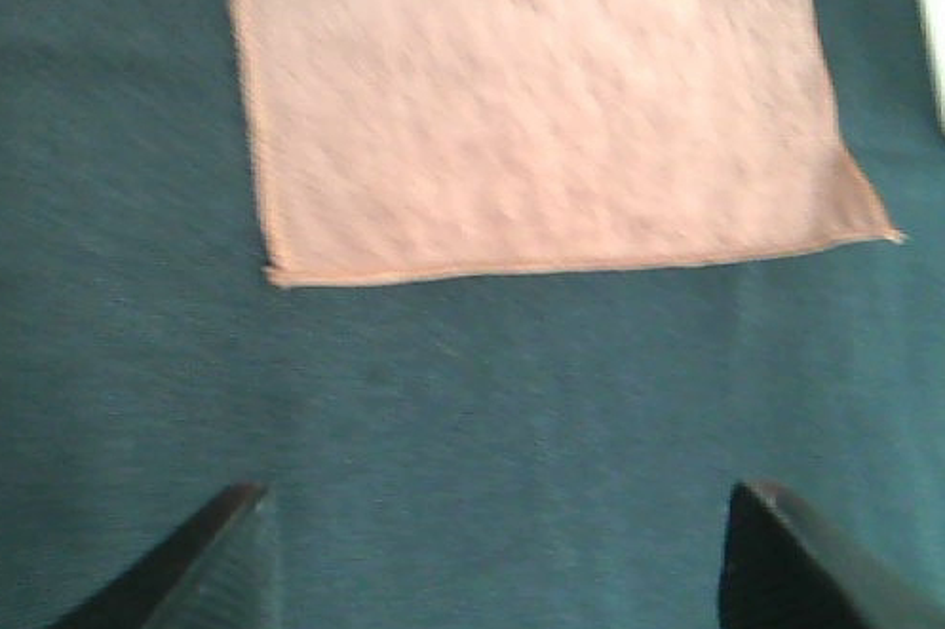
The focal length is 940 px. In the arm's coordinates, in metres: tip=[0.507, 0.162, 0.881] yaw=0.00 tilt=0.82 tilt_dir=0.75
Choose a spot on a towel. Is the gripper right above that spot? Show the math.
Towel: at (523, 71)
Spot straight below the gripper: (104, 497)
Offset right in the image ≈ 0.150 m
Offset up in the image ≈ 0.161 m
Image right, in the arm's axes = (cos(yaw), sin(yaw)) = (cos(0.00), sin(0.00)) = (1.000, 0.000)
Image up, in the arm's axes = (-sin(yaw), cos(yaw)) = (0.000, 1.000)
Move = offset right × image right + offset up × image up = 0.150 × (1.000, 0.000) + 0.161 × (0.000, 1.000) = (0.150, 0.161) m
New position = tip + move = (0.507, 0.162) + (0.150, 0.161) = (0.657, 0.323) m
Length of the move = √(0.150² + 0.161²) = 0.220 m
Lined up (within 0.02 m)? 0.220 ≥ 0.02, so no
